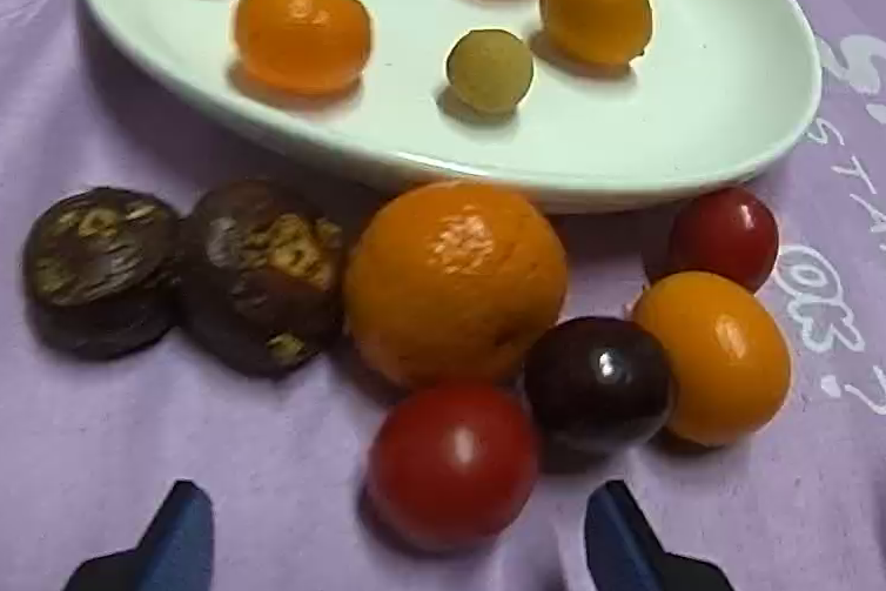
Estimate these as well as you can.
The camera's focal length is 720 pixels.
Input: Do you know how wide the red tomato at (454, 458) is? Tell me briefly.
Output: The estimated width of the red tomato at (454, 458) is 3.1 cm.
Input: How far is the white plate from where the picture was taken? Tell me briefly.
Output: The camera sees the white plate at a depth of 22.8 cm.
